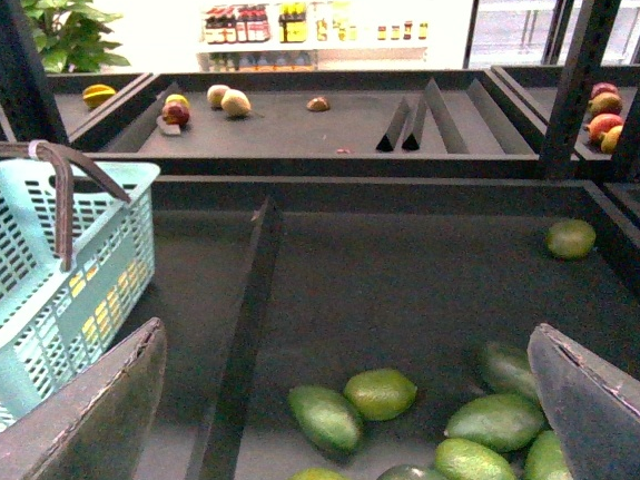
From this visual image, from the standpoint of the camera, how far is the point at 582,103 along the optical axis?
2.661 ft

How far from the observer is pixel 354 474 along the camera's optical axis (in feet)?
1.548

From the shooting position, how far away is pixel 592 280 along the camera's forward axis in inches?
29.11

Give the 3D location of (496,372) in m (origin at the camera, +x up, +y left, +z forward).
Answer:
(-0.159, -0.213, 0.535)

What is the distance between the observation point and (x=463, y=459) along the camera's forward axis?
43.3 cm

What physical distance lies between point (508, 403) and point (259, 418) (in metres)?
0.282

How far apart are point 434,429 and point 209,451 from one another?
25.3 centimetres

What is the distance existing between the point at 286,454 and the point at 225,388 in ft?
0.330

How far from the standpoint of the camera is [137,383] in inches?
3.30

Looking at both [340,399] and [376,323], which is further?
[376,323]

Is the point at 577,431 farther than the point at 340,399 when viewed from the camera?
No

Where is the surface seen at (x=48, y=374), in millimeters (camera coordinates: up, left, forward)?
(-140, 283, 452)

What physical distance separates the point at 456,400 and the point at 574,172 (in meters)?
0.613

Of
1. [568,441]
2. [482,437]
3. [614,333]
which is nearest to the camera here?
[568,441]

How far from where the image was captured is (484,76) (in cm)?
142.7

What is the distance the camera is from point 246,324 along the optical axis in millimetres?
602

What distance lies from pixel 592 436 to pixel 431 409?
491 mm

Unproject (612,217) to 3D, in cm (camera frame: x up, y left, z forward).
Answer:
(3.9, -50.5, 76.9)

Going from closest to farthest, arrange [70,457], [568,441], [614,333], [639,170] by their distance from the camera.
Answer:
[70,457] < [568,441] < [614,333] < [639,170]

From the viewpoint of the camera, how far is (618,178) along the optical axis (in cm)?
89.7

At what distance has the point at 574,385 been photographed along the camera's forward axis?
0.085 m

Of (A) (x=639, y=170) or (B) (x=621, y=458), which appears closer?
(B) (x=621, y=458)

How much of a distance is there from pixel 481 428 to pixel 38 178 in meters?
0.706
